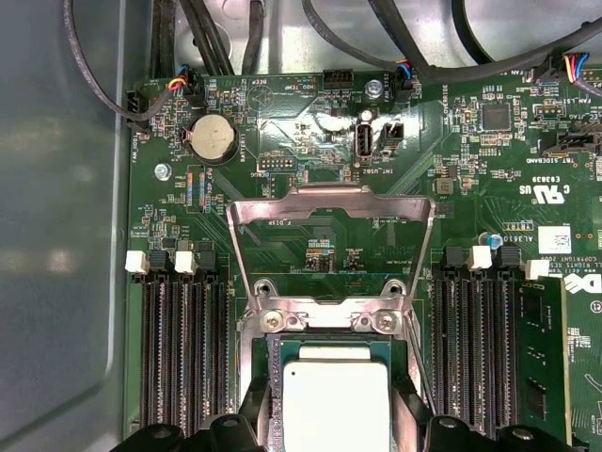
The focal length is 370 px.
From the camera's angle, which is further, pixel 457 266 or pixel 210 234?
pixel 210 234

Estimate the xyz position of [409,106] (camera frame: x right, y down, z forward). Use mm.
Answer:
(48, -54, 162)

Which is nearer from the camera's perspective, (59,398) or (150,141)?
(59,398)

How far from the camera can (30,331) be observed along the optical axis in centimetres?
11.6

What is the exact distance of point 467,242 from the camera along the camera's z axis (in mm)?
157

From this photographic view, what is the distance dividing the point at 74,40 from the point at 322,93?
0.10 meters

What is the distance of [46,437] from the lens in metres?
0.12

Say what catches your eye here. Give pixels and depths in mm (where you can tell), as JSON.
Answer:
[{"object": "green circuit board", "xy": [310, 141], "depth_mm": 164}, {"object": "cpu cover", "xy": [330, 200]}]

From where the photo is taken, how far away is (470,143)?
0.521 ft

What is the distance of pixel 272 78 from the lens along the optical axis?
6.56 inches

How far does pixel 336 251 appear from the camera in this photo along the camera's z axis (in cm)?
16.0

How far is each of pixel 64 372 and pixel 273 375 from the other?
0.253ft

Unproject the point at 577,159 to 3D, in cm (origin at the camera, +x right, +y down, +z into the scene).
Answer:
(11.7, -3.0, 15.5)

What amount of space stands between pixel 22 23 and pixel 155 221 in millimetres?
83

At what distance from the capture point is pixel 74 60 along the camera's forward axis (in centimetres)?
13.7

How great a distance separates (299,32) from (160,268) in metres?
0.13

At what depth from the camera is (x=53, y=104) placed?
0.415 ft
